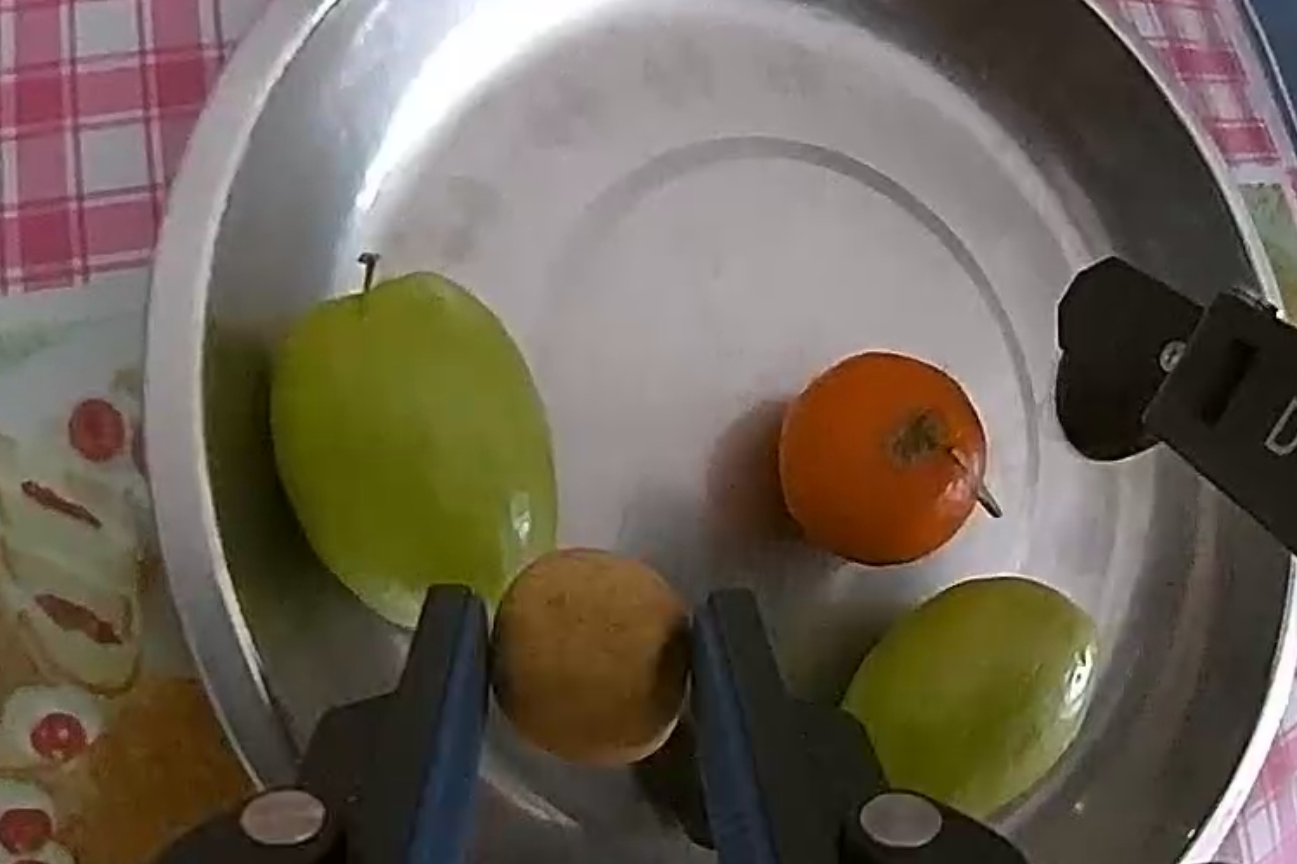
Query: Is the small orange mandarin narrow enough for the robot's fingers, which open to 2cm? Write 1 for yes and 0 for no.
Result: 0
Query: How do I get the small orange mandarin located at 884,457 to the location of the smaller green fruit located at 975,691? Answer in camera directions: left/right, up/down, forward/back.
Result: right by 1.4cm, down by 3.7cm and back by 1.1cm
